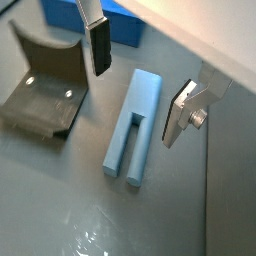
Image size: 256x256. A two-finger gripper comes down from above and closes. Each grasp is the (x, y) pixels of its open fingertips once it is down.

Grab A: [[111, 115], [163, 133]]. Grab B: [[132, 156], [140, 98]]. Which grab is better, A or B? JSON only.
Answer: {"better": "A", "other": "too_narrow"}

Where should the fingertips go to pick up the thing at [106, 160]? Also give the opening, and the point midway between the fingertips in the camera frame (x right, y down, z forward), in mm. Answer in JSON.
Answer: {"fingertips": [[115, 114], [159, 131]], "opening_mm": 74, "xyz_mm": [19, -7, 247]}

